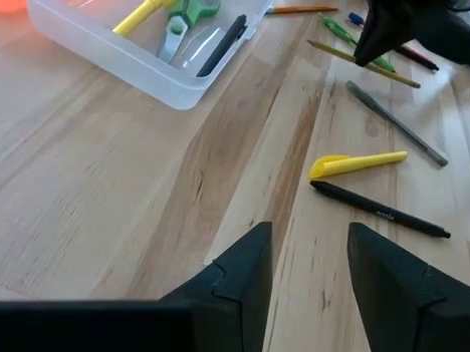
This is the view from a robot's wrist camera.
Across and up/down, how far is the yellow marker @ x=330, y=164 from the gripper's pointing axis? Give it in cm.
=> 2.8 centimeters to the right / 2.5 centimeters down.
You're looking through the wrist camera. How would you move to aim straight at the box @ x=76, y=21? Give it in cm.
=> 14.4 centimeters to the left / 8.3 centimeters up.
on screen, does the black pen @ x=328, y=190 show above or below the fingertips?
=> Above.
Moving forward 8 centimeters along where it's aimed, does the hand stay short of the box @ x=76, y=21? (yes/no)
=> Yes.
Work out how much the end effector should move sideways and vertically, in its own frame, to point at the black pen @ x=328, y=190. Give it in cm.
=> 2.5 centimeters to the right / 4.0 centimeters down.
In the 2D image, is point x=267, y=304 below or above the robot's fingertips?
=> Below.
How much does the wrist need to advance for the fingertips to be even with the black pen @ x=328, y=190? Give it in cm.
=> About 15.1 centimeters.
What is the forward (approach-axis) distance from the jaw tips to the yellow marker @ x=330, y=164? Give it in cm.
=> About 17.0 centimeters.
